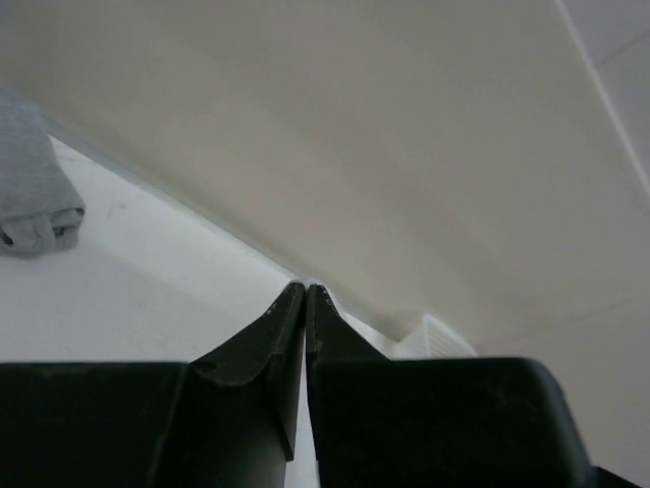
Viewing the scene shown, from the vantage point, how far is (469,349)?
3.159 ft

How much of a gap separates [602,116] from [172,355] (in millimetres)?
630

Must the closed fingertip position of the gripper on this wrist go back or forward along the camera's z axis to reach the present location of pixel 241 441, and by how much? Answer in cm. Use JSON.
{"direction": "back", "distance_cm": 9.4}

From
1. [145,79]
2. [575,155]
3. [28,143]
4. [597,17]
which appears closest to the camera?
[597,17]

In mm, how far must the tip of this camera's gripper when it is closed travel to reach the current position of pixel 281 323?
47

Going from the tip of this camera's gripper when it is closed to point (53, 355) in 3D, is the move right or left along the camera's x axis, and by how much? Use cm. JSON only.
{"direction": "left", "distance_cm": 27.3}

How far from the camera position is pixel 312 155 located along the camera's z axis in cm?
57.0

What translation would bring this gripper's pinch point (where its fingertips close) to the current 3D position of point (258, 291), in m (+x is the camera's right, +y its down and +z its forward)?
(-0.095, 0.054, 0.521)

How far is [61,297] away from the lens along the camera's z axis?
0.44m

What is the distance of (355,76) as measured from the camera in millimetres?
478

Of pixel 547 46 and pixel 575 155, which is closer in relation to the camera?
pixel 547 46

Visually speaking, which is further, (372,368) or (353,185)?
(353,185)

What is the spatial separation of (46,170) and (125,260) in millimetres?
139

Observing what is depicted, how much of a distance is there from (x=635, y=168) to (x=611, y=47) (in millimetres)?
197

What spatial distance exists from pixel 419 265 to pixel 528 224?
0.20m

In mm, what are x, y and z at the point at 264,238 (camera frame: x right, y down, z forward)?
(-95, -20, 712)

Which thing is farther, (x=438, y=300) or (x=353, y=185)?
(x=438, y=300)

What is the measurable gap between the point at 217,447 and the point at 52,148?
0.56m

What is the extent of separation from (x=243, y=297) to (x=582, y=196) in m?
0.55

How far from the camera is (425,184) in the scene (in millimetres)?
597

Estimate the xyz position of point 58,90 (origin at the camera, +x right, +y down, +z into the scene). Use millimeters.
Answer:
(-342, -209, 516)

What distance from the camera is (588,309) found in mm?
823

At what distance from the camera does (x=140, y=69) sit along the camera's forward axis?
1.600 ft

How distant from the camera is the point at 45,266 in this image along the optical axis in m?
0.44

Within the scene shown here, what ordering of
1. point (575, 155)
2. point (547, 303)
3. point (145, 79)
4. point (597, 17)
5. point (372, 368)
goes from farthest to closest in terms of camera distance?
1. point (547, 303)
2. point (575, 155)
3. point (145, 79)
4. point (597, 17)
5. point (372, 368)

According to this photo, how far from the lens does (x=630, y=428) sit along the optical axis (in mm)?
705

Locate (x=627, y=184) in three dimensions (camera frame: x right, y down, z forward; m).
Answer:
(0.455, -0.096, 0.575)
